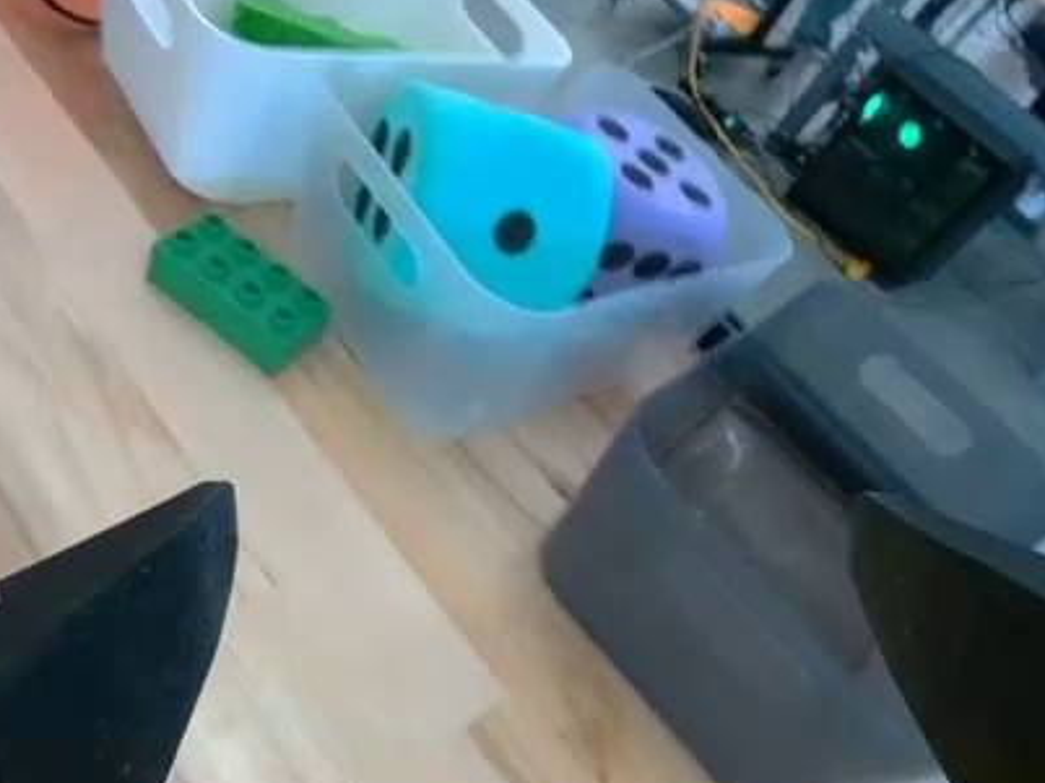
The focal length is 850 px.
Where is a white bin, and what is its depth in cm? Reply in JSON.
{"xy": [222, 92], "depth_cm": 32.0}
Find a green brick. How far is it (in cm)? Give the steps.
Pixel: (217, 274)
Edges: (166, 234), (307, 345)
Apparent size = √((307 − 166)² + (345 − 234)²) = 179 px
True size ≈ 6.6 cm
Distance = focal length × true size ÷ apparent size = 850 × 6.6 ÷ 179 = 31.3 cm
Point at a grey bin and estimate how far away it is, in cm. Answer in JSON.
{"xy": [817, 414], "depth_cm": 40.8}
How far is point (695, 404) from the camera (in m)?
0.367
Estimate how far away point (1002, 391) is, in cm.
253.6
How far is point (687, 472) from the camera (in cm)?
37.7
